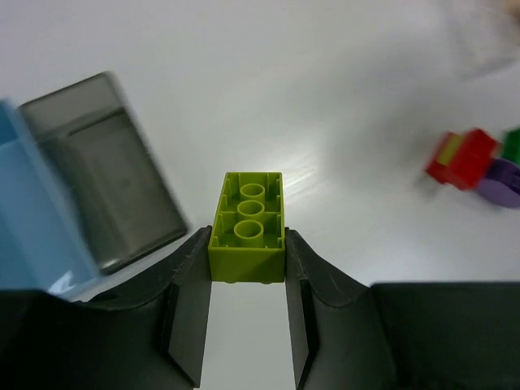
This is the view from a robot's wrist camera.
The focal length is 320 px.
- If a photographer sorted just the lime-green brick @ <246, 249> and the purple lego @ <499, 187> into near and far layers, would the lime-green brick @ <246, 249> go in the background or the foreground?
= the foreground
- In the horizontal range covered by the purple lego @ <499, 187> and the lime-green brick @ <246, 249>, is the purple lego @ <499, 187> at the left or right end?
= right
- After a horizontal flip of the picture, would the purple lego @ <499, 187> sit further to the right or left than the lime-green brick @ <246, 249>?
= left
- Is the sign of range_to(the lime-green brick @ <246, 249>) minus range_to(the purple lego @ <499, 187>) positive or negative?
= negative
